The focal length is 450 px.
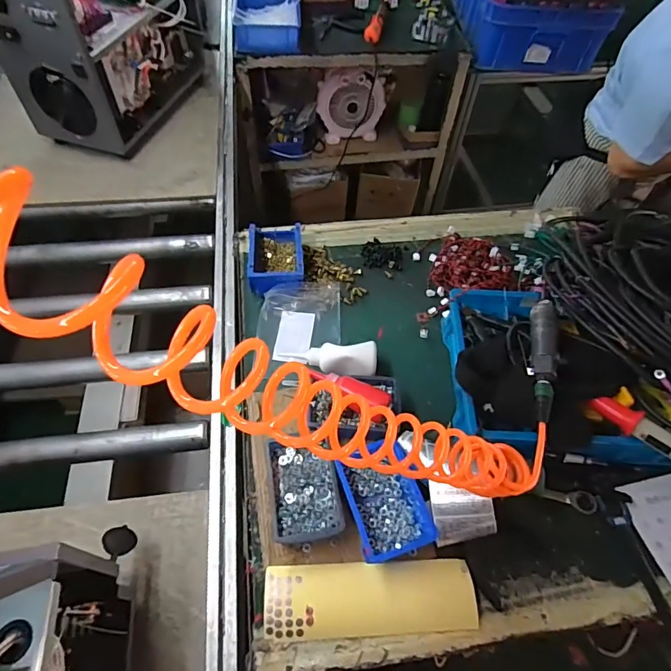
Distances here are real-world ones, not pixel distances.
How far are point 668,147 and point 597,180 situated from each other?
0.758ft

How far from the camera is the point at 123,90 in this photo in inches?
42.11

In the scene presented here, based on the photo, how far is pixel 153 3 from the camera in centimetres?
105.2

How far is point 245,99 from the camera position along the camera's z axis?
1502 millimetres

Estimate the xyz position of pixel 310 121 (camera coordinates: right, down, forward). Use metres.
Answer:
(-0.099, -0.847, 1.773)

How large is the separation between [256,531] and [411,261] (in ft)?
1.936

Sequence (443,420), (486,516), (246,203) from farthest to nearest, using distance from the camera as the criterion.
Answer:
1. (246,203)
2. (443,420)
3. (486,516)

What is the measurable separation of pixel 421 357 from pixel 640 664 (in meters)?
1.136

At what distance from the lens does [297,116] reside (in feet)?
5.909

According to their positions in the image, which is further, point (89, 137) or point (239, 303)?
point (89, 137)

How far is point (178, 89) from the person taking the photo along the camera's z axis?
1195mm

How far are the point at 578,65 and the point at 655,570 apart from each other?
158.2cm

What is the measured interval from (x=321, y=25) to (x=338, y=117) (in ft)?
0.988

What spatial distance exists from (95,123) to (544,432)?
1.106 m

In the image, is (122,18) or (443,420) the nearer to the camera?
(443,420)

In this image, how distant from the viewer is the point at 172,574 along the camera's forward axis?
0.611 metres

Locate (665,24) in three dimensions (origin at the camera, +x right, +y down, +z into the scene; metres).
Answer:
(0.610, -0.575, 0.827)

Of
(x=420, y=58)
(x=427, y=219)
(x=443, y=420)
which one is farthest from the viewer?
(x=420, y=58)

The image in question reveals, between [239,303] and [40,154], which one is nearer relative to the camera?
[239,303]

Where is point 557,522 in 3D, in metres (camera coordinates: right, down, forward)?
(0.324, 0.274, 0.655)

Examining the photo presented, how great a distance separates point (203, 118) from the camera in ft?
4.019

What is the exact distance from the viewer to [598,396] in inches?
26.26

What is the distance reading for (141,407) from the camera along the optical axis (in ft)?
3.346
